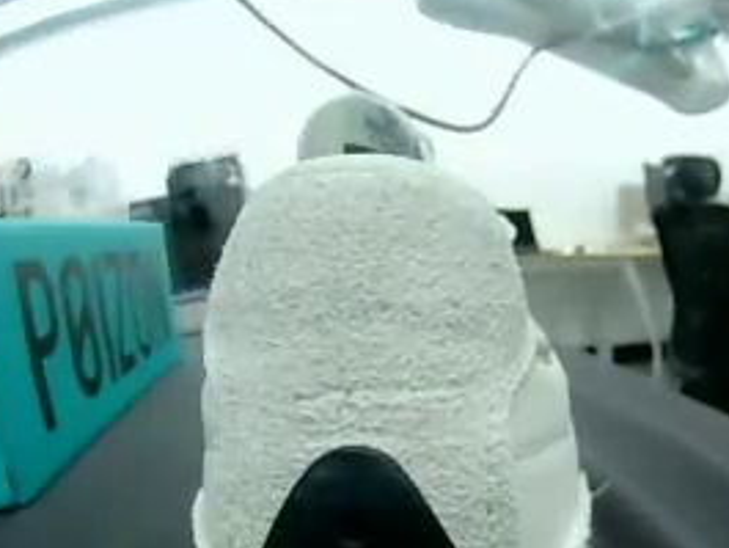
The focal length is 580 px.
Point (177,202) is at a depth of 2.71 m.
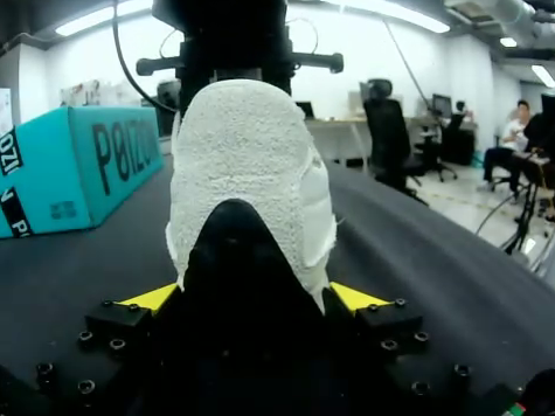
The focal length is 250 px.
The teal cardboard box located at (57,174) is at a depth of 0.21 m.
